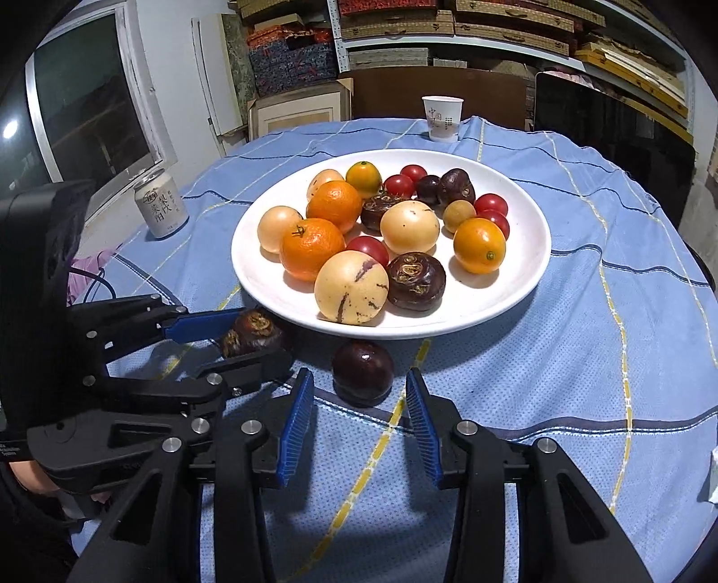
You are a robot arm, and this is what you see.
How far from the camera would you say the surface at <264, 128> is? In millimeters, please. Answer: Roughly 1268 millimeters.
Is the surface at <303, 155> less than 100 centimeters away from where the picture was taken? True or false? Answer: true
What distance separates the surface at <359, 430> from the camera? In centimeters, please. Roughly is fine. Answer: I'd estimate 13 centimeters.
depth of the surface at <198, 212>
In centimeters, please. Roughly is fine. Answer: About 33 centimeters.
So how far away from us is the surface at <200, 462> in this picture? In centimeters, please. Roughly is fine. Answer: The camera is 6 centimeters from the surface at <200, 462>.
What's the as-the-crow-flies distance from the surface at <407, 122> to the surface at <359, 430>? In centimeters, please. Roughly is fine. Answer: roughly 62 centimeters
